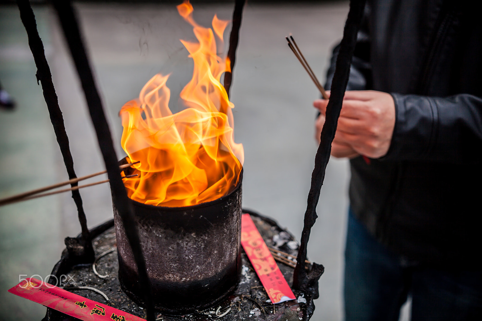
| object width the sooty metal canister at (184, 252) (cm) | 18.5 |
| object width the incense stick at (64, 190) (cm) | 0.3 |
| object width the red paper strip at (69, 301) (cm) | 3.0 |
| range the incense stick at (64, 190) to the red paper strip at (69, 301) (cm) | 19.1 |
| the sooty metal canister at (184, 252)-the incense stick at (64, 190) closer to camera | incense stick |
